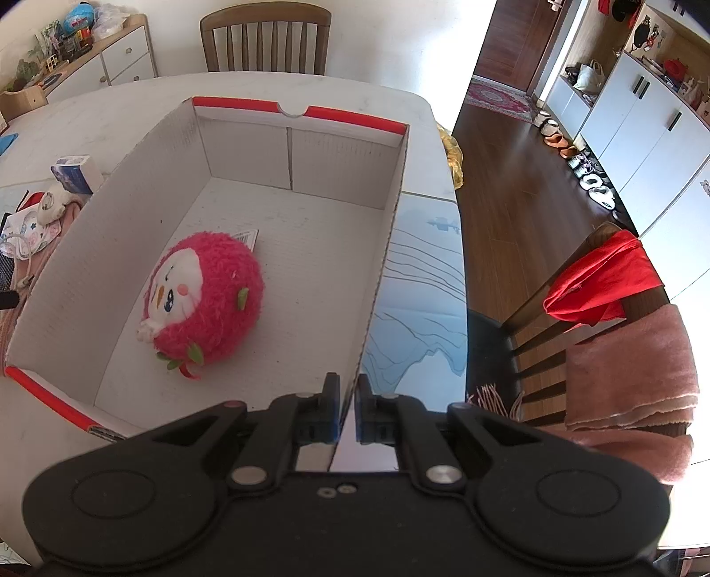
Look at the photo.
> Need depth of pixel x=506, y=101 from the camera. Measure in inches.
about 81.8 in
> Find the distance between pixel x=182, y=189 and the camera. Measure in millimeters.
about 291 mm
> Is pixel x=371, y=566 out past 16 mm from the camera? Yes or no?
yes
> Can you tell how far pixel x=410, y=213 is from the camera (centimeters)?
about 33.5 cm
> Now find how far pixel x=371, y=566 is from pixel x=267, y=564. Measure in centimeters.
about 1.5 cm
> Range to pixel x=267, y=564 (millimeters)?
about 36 mm
